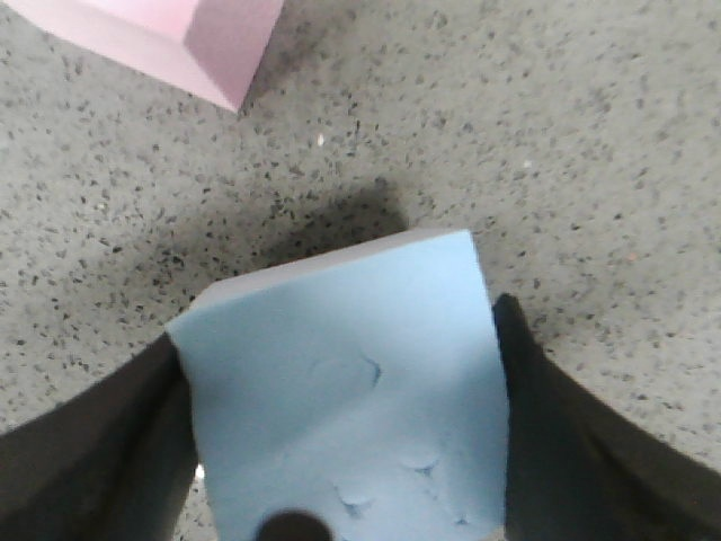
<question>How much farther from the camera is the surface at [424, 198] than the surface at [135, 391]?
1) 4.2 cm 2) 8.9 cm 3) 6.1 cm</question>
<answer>2</answer>
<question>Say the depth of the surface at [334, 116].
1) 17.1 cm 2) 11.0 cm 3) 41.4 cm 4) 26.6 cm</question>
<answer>1</answer>
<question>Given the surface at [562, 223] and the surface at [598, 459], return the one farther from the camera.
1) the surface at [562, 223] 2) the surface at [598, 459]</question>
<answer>1</answer>
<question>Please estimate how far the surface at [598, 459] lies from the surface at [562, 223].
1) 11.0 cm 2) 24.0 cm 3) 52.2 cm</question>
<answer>1</answer>
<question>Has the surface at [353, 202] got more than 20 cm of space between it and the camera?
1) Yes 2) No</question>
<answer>2</answer>
